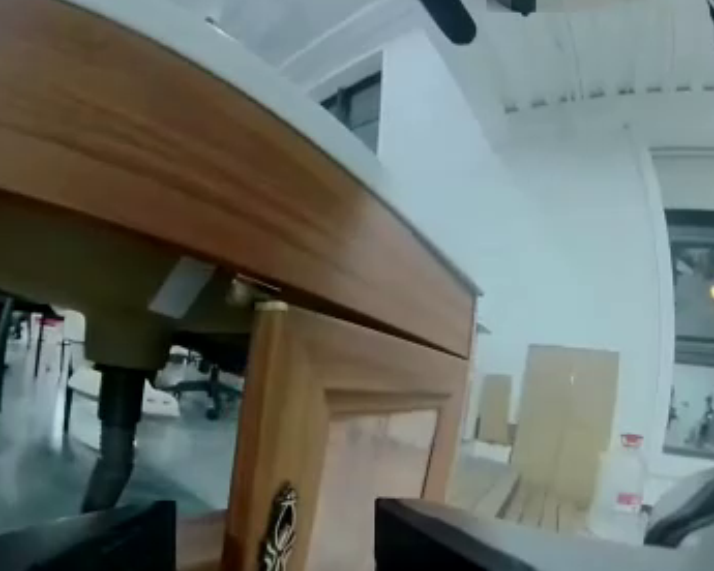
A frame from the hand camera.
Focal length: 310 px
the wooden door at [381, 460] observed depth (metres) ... 0.21
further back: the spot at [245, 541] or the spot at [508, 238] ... spot at [508, 238]
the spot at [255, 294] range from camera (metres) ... 0.13
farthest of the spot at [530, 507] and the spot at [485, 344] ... spot at [485, 344]
